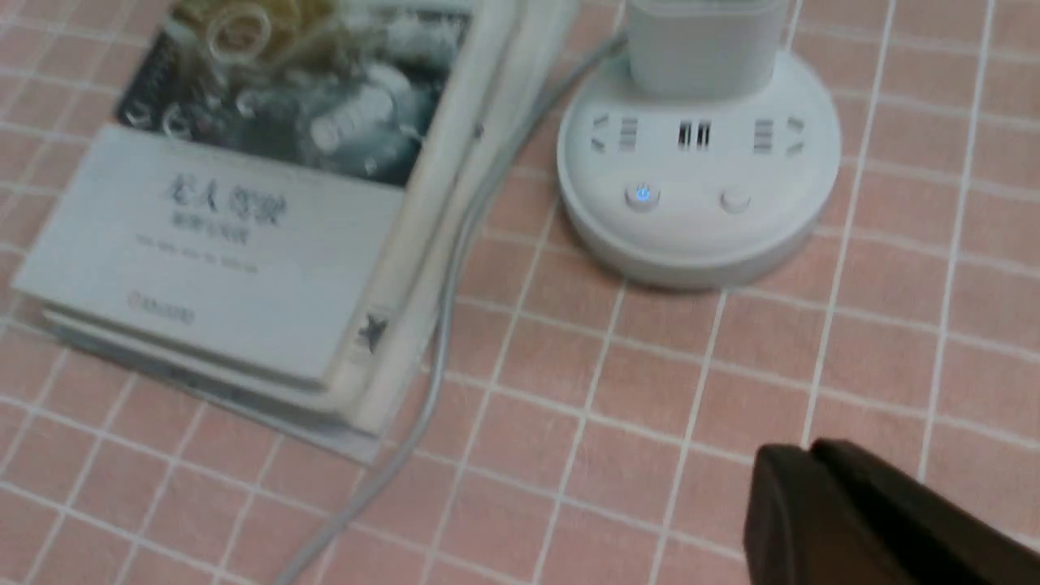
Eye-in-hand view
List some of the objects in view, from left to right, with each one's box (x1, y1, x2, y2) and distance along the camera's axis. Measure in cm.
1. white book: [14, 0, 567, 461]; 37.5 cm
2. white round power strip: [557, 52, 842, 289]; 34.9 cm

